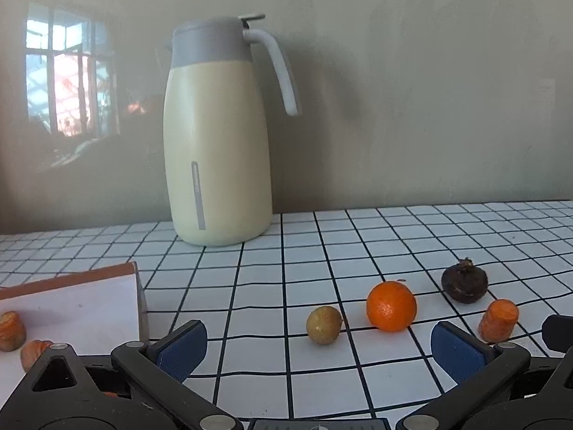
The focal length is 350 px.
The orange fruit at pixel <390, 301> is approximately 4 cm in width.
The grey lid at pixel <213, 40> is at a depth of 33 cm.
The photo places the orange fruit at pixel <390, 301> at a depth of 25 cm.
